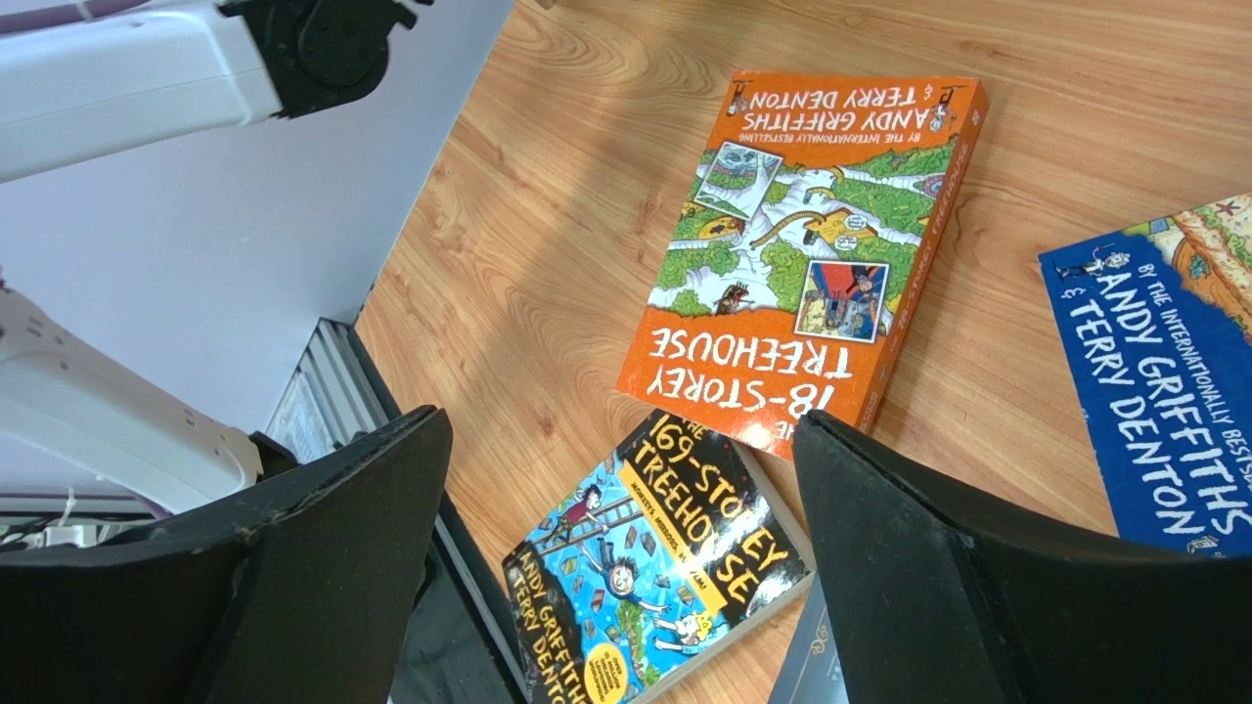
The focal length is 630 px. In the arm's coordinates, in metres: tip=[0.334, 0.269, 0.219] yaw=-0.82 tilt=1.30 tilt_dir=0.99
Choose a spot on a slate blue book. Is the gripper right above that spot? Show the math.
Slate blue book: at (1149, 286)
Spot straight below the gripper: (897, 493)
Gap right in the image ≈ 0.108 m
Gap up in the image ≈ 0.065 m
Image right, in the arm's axes = (cos(yaw), sin(yaw)) = (cos(-0.82), sin(-0.82)) = (0.682, -0.731)
Image up, in the arm's axes = (-sin(yaw), cos(yaw)) = (0.731, 0.682)
Move = gap right × image right + gap up × image up = 0.108 × (0.682, -0.731) + 0.065 × (0.731, 0.682) = (0.121, -0.035) m
Target = tip + move = (0.334, 0.269) + (0.121, -0.035) = (0.455, 0.234) m
Distance to move = √(0.121² + (-0.035)²) = 0.126 m
Lined up (within 0.02 m)? 0.126 ≥ 0.02, so no
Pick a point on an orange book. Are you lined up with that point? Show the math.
Orange book: at (767, 340)
Spot straight below the gripper: (897, 493)
Gap right in the image ≈ -0.041 m
Gap up in the image ≈ 0.075 m
Image right, in the arm's axes = (cos(yaw), sin(yaw)) = (cos(-0.82), sin(-0.82)) = (0.682, -0.731)
Image up, in the arm's axes = (-sin(yaw), cos(yaw)) = (0.731, 0.682)
Move = gap right × image right + gap up × image up = -0.041 × (0.682, -0.731) + 0.075 × (0.731, 0.682) = (0.027, 0.081) m
Target = tip + move = (0.334, 0.269) + (0.027, 0.081) = (0.361, 0.350) m
Distance to move = √(0.027² + 0.081²) = 0.085 m
Lined up (within 0.02 m)? 0.085 ≥ 0.02, so no
